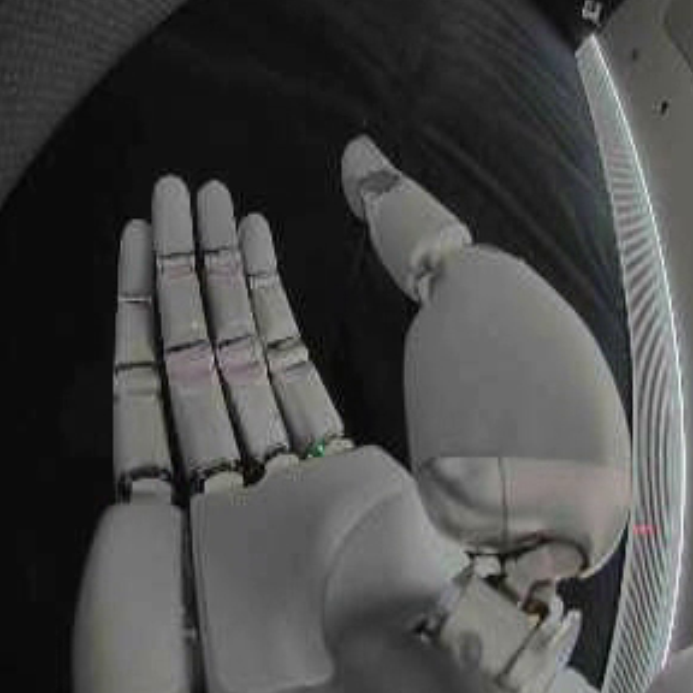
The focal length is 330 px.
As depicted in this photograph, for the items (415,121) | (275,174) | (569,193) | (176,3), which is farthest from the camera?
(569,193)

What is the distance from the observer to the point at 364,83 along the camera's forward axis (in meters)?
0.826

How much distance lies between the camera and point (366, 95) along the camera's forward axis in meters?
0.823

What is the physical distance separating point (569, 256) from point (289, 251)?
1.326m

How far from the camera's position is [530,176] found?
3.989 feet

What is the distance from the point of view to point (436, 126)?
3.138 ft

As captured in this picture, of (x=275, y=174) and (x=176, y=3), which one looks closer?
(x=176, y=3)

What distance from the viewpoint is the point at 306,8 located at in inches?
29.87

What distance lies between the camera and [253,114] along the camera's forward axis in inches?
25.56

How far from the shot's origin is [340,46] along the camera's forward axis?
2.621 feet

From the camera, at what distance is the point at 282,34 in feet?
2.325

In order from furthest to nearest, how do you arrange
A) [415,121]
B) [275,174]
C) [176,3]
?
[415,121] → [275,174] → [176,3]

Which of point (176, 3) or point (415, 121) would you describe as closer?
point (176, 3)

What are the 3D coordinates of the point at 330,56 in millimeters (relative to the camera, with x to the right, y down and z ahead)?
(-50, -664, 776)

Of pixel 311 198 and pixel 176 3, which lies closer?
pixel 176 3

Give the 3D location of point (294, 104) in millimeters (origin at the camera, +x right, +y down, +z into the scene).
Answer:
(-134, -476, 705)

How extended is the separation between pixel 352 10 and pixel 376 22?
0.100 m

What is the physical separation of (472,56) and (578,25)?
8.148 ft

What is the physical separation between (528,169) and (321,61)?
100.7 cm

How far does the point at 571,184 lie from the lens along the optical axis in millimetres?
1439

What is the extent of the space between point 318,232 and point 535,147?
127.8 cm

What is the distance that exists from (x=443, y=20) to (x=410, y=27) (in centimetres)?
29.6

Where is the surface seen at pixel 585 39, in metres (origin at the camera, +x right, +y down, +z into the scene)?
(2.542, -2.420, 2.148)
